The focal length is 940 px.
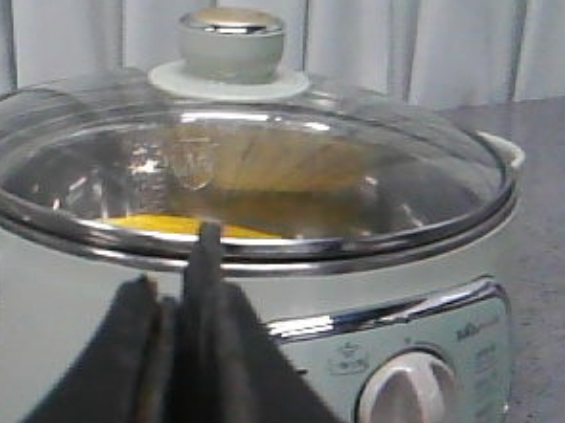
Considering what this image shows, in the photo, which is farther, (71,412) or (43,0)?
(43,0)

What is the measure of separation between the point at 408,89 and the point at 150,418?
3.037 feet

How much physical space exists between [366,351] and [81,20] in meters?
0.56

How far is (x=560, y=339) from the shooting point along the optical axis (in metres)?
0.56

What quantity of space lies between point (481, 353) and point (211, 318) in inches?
10.02

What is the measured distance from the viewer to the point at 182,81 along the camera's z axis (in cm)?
39.1

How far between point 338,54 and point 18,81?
0.32m

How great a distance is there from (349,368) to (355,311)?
1.9 cm

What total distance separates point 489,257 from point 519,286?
0.923 ft

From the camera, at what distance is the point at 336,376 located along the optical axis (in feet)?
1.04

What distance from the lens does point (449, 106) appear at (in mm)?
1021

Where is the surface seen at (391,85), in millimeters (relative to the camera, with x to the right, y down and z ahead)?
(113, -131, 982)

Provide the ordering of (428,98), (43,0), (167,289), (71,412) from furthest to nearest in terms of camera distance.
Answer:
(428,98) > (43,0) > (167,289) > (71,412)

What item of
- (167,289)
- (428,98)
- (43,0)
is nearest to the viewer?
(167,289)

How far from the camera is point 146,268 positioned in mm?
310

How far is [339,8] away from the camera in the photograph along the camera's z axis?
918 millimetres

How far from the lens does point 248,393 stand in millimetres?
92

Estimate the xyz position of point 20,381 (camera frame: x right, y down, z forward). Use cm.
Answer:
(-9.7, 6.3, 34.8)

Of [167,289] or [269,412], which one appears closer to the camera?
[269,412]

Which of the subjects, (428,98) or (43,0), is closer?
(43,0)

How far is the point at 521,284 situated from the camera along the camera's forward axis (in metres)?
0.62

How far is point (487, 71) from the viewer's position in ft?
3.37

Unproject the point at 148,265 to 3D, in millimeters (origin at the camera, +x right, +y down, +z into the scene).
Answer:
(-44, 18, 309)
